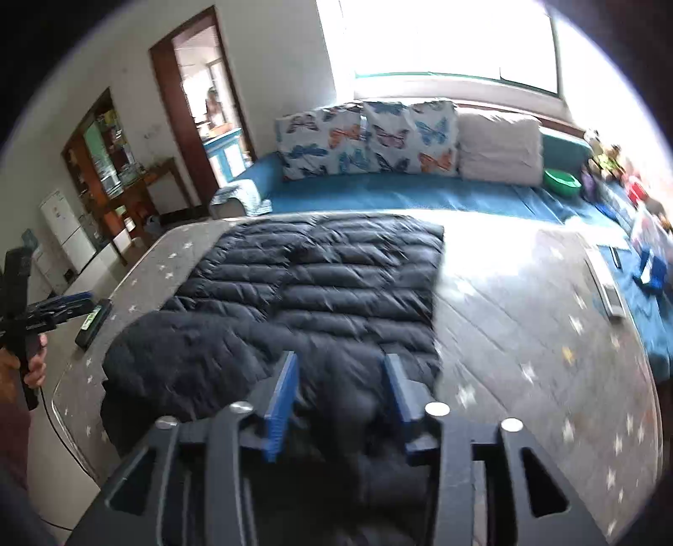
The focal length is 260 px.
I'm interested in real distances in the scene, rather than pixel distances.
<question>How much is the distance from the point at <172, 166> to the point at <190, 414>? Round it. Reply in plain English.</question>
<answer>Around 8 ft.</answer>
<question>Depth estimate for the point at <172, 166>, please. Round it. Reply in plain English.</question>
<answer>That's 6 ft.</answer>
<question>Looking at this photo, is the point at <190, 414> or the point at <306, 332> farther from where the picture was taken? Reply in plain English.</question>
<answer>I'd go with the point at <306, 332>.</answer>
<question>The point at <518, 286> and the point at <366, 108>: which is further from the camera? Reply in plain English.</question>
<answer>The farther one is the point at <366, 108>.</answer>
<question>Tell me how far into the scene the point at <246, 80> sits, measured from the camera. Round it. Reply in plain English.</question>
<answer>About 4 ft.</answer>
